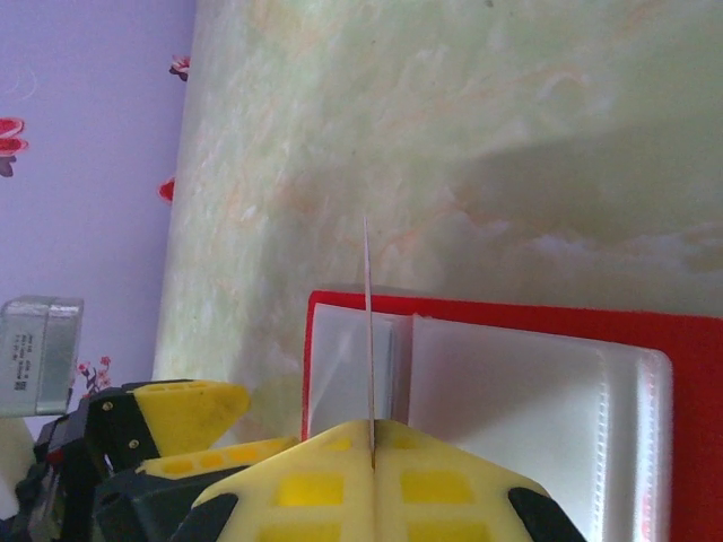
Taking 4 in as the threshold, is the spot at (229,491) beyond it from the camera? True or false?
False.
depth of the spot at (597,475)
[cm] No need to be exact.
9 cm.
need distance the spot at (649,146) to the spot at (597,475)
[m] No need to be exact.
0.07 m.
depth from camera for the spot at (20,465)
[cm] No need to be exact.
18 cm.
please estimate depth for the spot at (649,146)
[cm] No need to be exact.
9 cm.
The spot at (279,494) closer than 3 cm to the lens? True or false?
False.
